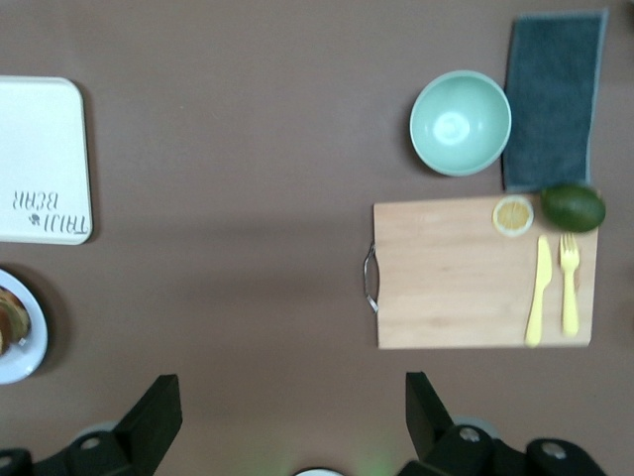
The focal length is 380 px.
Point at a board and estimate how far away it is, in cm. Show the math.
Pixel: (465, 288)
Opposite edges: (378, 272), (594, 270)
Span in the image = √((594 − 378)² + (272 − 270)²) = 216 px
Actual span ≈ 32.6 cm
Distance from the camera = focal length × actual span ÷ span in the image = 380 × 32.6 ÷ 216 = 57.4 cm
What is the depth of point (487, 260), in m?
0.59
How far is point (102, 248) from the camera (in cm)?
65.0
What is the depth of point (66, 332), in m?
0.69
